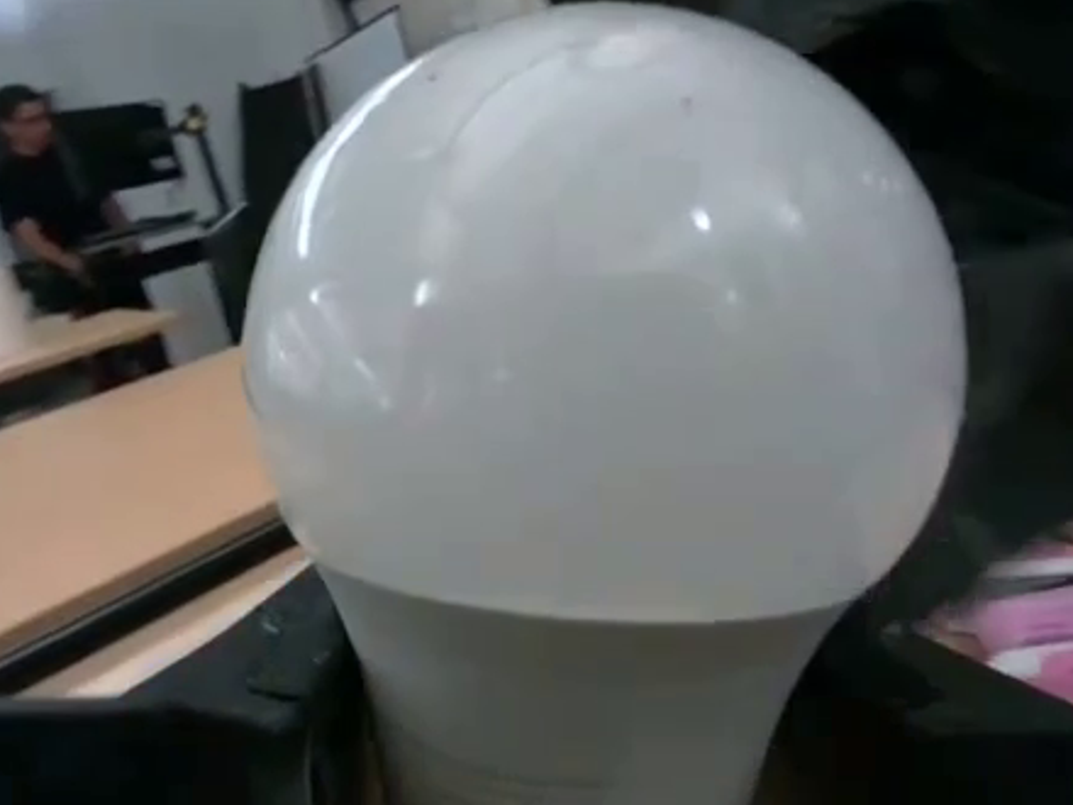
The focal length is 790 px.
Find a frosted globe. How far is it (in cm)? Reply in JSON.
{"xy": [601, 323], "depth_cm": 6.0}
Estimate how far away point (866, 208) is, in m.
0.06
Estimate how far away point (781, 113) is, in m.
0.06
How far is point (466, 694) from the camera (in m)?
0.07
